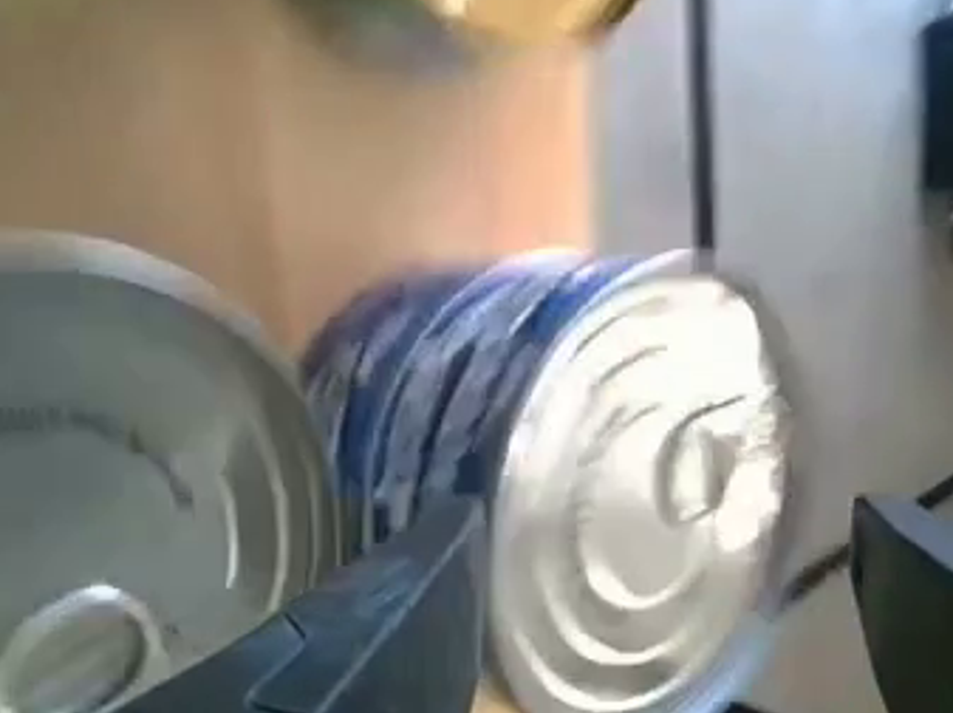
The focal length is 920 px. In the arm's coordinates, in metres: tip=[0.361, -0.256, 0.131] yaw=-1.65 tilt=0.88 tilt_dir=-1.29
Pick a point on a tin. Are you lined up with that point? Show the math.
Tin: pixel (592, 406)
Where the gripper would land, going straight down: (407, 473)
Offset right in the image ≈ 0.018 m
Offset up in the image ≈ 0.011 m
Image right, in the arm's axes = (cos(yaw), sin(yaw)) = (cos(-1.65), sin(-1.65)) = (-0.079, -0.997)
Image up, in the arm's axes = (-sin(yaw), cos(yaw)) = (0.997, -0.079)
Move = offset right × image right + offset up × image up = 0.018 × (-0.079, -0.997) + 0.011 × (0.997, -0.079) = (0.010, -0.019) m
Target = tip + move = (0.361, -0.256) + (0.010, -0.019) = (0.371, -0.275) m
Length of the move = √(0.010² + (-0.019)²) = 0.021 m
Lined up (within 0.02 m)? 0.021 ≥ 0.02, so no
